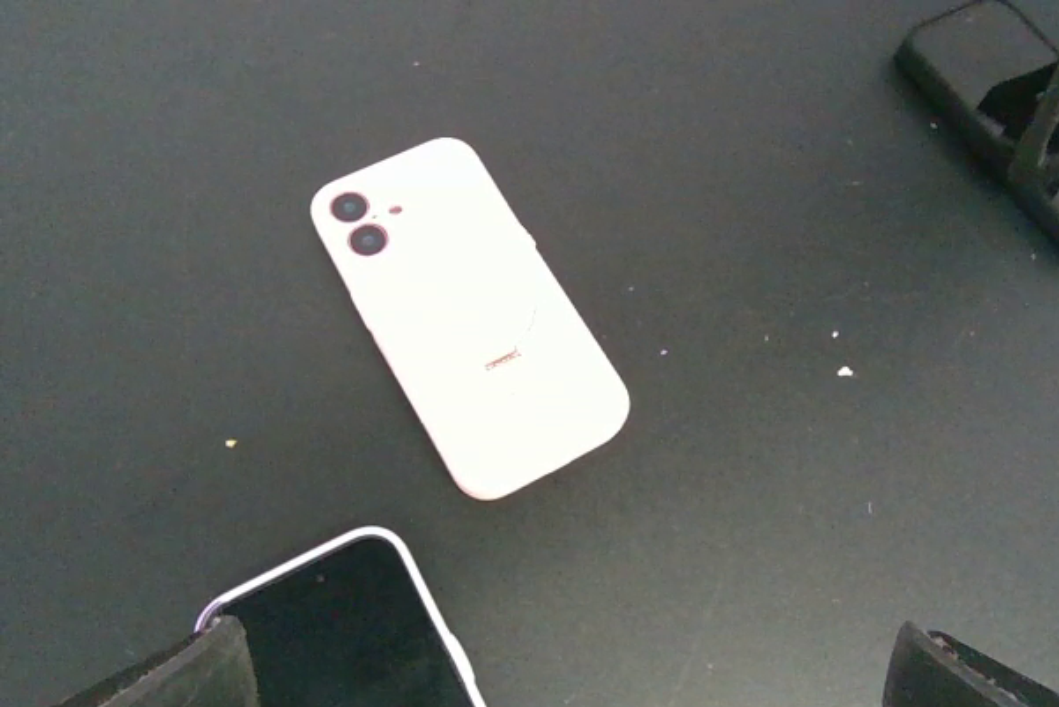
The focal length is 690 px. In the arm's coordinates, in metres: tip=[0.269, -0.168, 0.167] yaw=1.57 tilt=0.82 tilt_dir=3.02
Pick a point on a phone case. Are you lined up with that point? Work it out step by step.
Phone case: at (467, 314)
Where the gripper would land if lowered straight down: (515, 680)
Offset right in the image ≈ -0.024 m
Offset up in the image ≈ 0.138 m
Image right, in the arm's axes = (cos(yaw), sin(yaw)) = (cos(1.57), sin(1.57)) = (0.001, 1.000)
Image up, in the arm's axes = (-sin(yaw), cos(yaw)) = (-1.000, 0.001)
Move = offset right × image right + offset up × image up = -0.024 × (0.001, 1.000) + 0.138 × (-1.000, 0.001) = (-0.138, -0.024) m
New position = tip + move = (0.269, -0.168) + (-0.138, -0.024) = (0.131, -0.192) m
Distance to move = √((-0.138)² + (-0.024)²) = 0.140 m
Lined up (within 0.02 m)? 0.140 ≥ 0.02, so no
